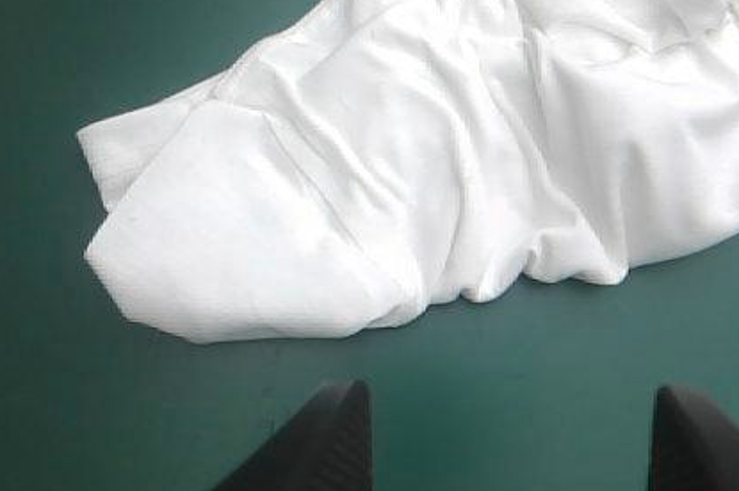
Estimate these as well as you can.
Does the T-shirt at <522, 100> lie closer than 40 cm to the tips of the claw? Yep
